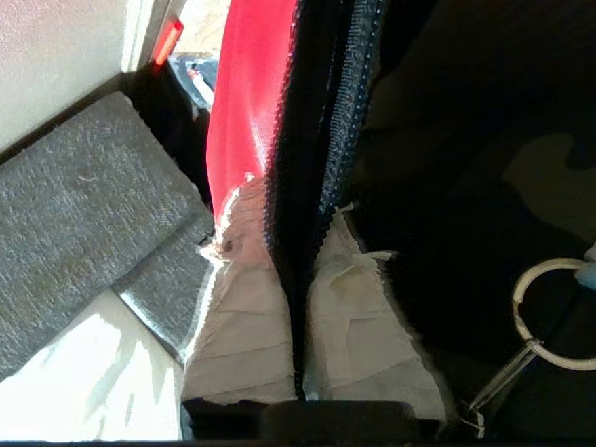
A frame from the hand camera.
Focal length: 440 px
Report the depth value at the spot at (89, 268). Measure in inches. Digits only.
Answer:
26.1
Quick one: depth of the spot at (39, 286) (inches)? Digits only.
Answer:
24.9
How much farther from the viewer is the spot at (107, 209) than the spot at (133, 25) (inches)? Digits only.
Answer:
7.4
I need the actual distance from the spot at (133, 25) to the spot at (39, 286), not the on-screen one. Measure in inches. Digits only.
Answer:
16.4
